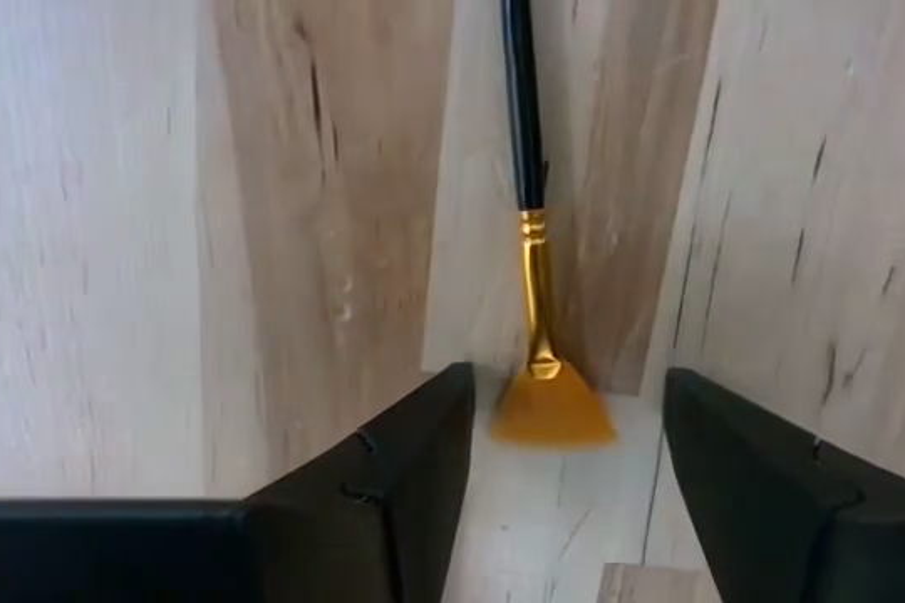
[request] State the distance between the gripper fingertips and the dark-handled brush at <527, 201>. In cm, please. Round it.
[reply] The fingertips are 4 centimeters from the dark-handled brush at <527, 201>.
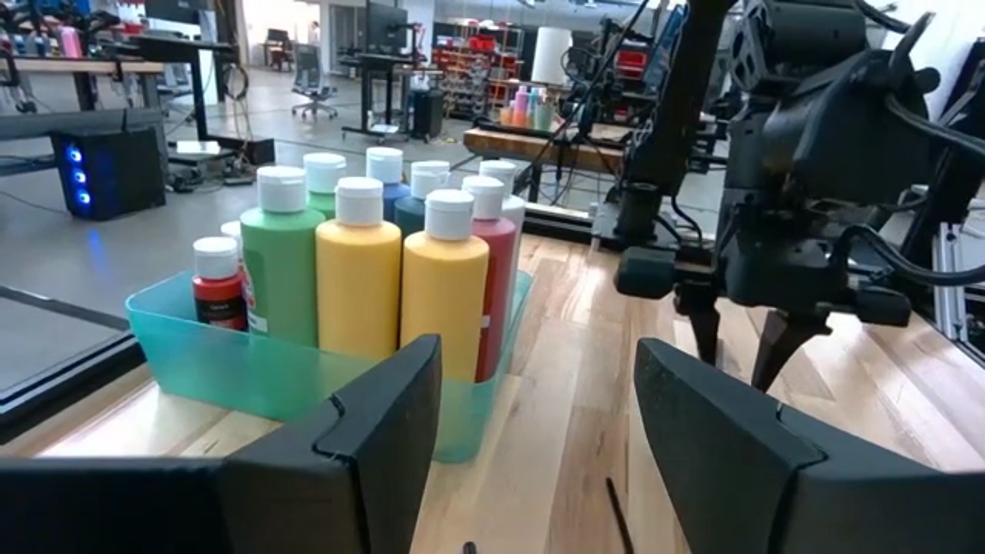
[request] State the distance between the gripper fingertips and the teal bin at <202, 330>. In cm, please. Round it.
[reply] The fingertips are 30 centimeters from the teal bin at <202, 330>.
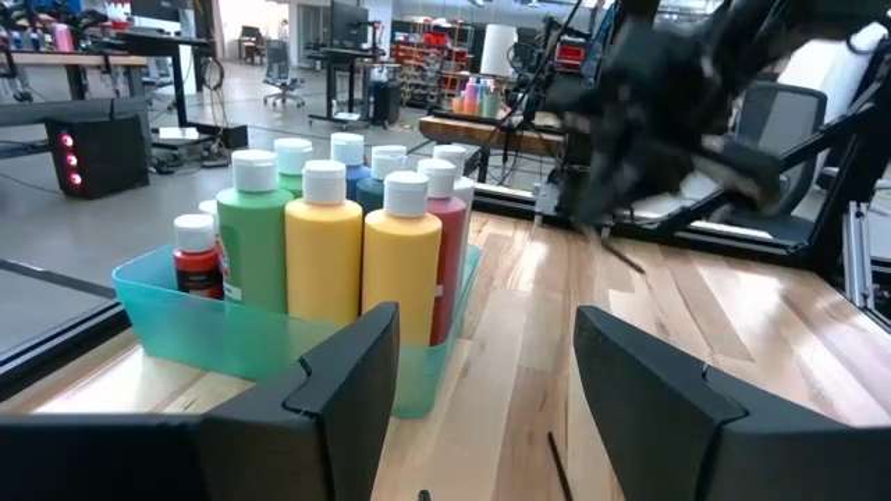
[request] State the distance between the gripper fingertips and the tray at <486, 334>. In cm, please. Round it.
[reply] The fingertips are 35 centimeters from the tray at <486, 334>.
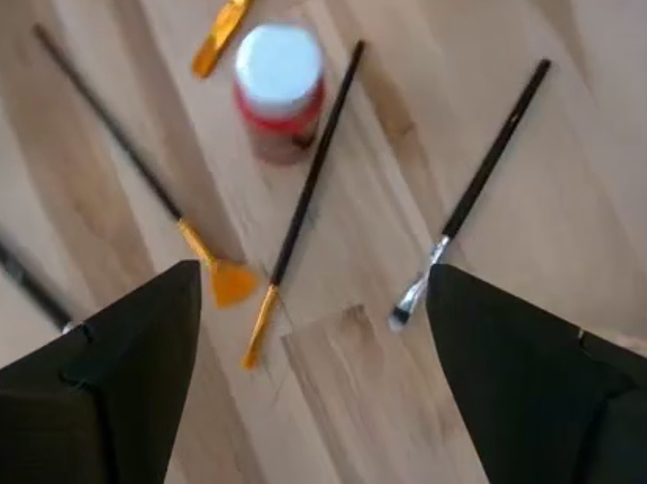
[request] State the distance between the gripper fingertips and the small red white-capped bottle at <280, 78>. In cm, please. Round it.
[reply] The fingertips are 8 centimeters from the small red white-capped bottle at <280, 78>.
